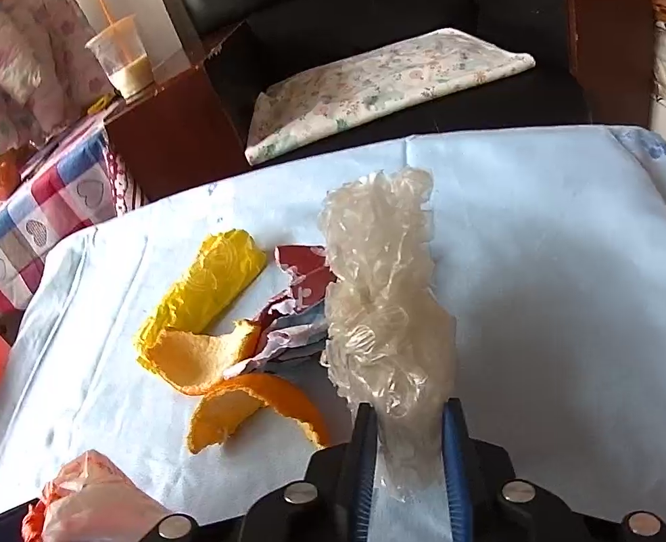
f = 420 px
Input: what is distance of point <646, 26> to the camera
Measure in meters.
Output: I'd say 0.483 metres.
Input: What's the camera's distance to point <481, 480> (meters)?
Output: Somewhere near 0.077 metres.
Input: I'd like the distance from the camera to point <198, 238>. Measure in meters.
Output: 0.291 metres, roughly.
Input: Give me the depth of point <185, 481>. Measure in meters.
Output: 0.165 metres.
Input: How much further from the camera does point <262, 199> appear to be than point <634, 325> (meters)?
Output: Close to 0.149 metres.
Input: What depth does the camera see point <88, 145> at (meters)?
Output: About 0.576 metres from the camera.
